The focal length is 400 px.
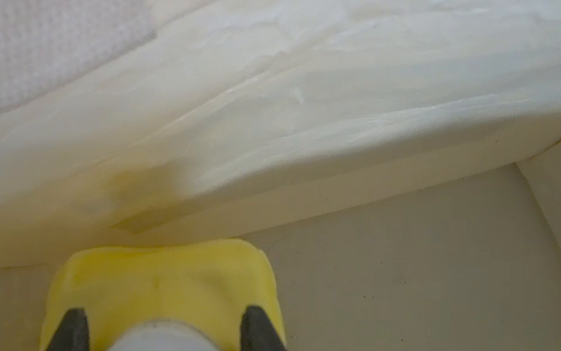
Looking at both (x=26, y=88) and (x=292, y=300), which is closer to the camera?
(x=26, y=88)

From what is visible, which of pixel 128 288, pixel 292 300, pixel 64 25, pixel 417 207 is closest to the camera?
pixel 64 25

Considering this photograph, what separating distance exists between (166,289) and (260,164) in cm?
10.0

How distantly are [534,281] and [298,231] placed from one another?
153 millimetres

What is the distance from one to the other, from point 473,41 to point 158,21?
0.093m

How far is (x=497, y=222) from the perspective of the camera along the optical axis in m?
0.349

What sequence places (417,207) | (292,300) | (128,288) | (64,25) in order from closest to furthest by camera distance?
(64,25), (128,288), (292,300), (417,207)

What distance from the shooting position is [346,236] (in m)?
0.335

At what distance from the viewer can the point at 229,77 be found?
4.11 inches

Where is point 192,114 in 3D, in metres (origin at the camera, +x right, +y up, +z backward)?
(-0.025, 0.016, -0.113)

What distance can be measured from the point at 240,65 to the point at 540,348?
0.313 metres

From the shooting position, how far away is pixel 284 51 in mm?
104

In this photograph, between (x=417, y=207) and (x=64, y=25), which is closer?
(x=64, y=25)

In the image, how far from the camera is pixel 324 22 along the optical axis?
9.9 centimetres

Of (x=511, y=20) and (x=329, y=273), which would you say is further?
(x=329, y=273)

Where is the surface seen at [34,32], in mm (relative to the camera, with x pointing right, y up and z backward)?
(-44, 24, -61)

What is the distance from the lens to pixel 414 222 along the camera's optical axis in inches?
13.52

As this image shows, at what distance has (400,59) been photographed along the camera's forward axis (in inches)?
4.95

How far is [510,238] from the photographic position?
348mm

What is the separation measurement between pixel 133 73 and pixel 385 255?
284 millimetres

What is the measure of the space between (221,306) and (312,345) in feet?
0.721

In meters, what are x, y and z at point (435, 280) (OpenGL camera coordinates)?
(0.100, -0.065, -0.339)

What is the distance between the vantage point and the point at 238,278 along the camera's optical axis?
12.1cm
